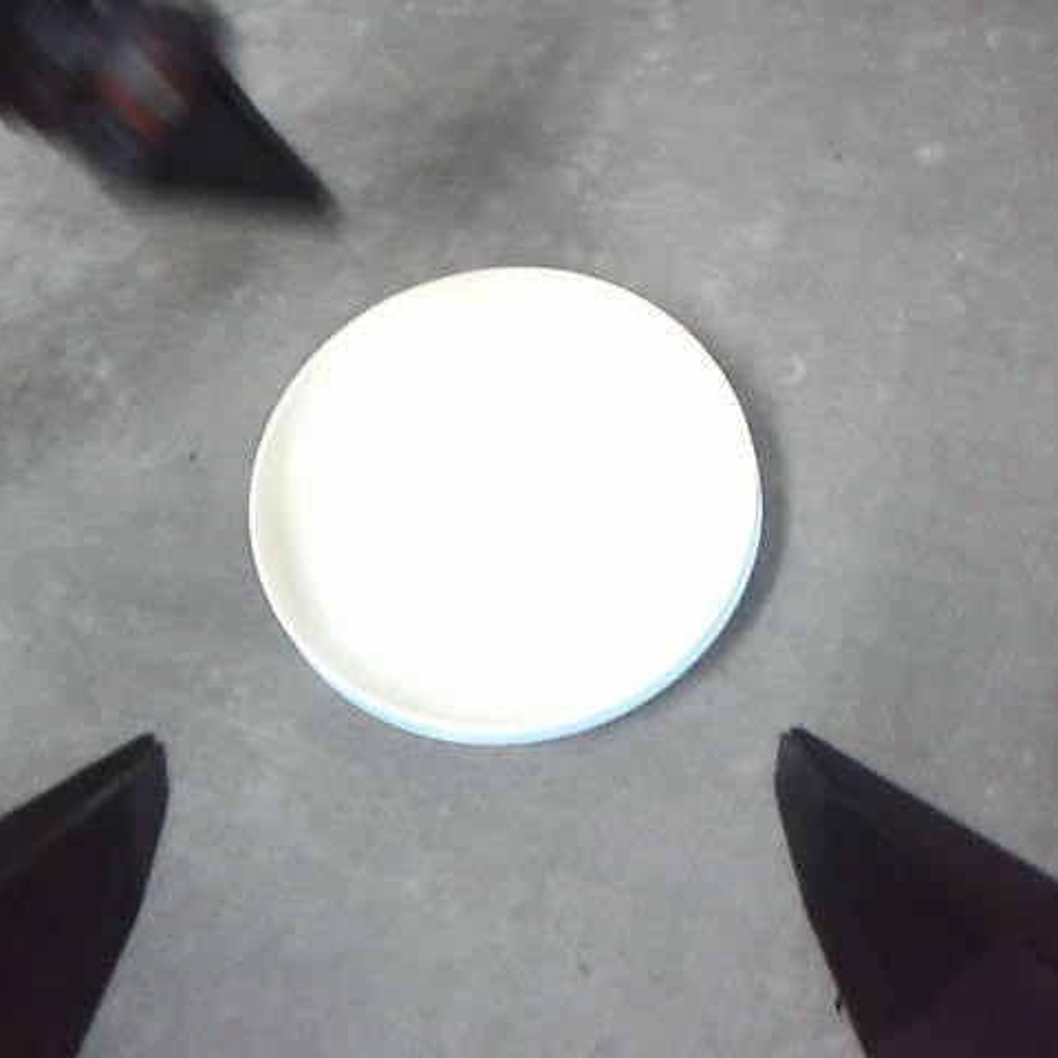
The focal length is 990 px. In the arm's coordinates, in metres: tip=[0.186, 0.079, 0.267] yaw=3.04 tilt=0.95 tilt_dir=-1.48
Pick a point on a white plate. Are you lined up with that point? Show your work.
White plate: pixel (505, 501)
Going straight down, the gripper lands at: (650, 1003)
Error right in the image ~ -0.044 m
Error up in the image ~ 0.193 m
Image right, in the arm's axes = (cos(yaw), sin(yaw)) = (cos(3.04), sin(3.04)) = (-0.995, 0.101)
Image up, in the arm's axes = (-sin(yaw), cos(yaw)) = (-0.101, -0.995)
Move = error right * image right + error up * image up = -0.044 * (-0.995, 0.101) + 0.193 * (-0.101, -0.995) = (0.024, -0.196) m
New position = tip + move = (0.186, 0.079) + (0.024, -0.196) = (0.210, -0.117) m
Distance to move = sqrt(0.024**2 + (-0.196)**2) = 0.197 m
Lined up (within 0.02 m)? 0.197 >= 0.02, so no
